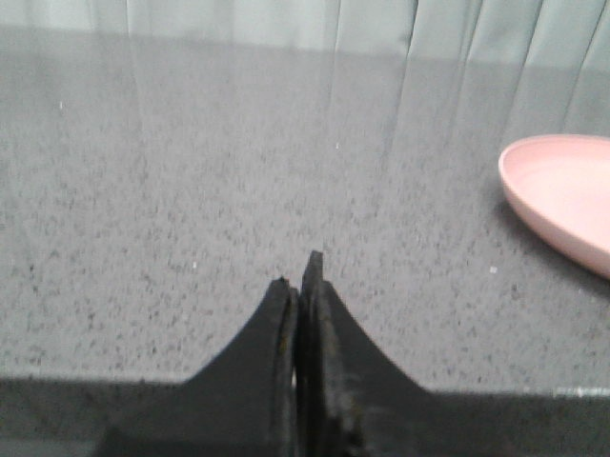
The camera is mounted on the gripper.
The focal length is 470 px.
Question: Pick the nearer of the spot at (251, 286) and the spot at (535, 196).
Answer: The spot at (251, 286)

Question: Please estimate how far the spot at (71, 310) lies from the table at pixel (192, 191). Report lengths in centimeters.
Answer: 11.9 centimetres

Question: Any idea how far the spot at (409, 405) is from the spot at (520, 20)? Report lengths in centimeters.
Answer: 80.7 centimetres

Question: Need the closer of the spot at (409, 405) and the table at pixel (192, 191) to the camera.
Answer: The spot at (409, 405)

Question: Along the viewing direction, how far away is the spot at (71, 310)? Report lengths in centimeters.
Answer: 20.7 centimetres

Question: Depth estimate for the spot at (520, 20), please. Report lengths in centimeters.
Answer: 73.4 centimetres

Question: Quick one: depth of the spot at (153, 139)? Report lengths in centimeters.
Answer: 38.2 centimetres

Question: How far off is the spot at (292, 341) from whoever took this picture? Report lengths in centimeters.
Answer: 10.0 centimetres

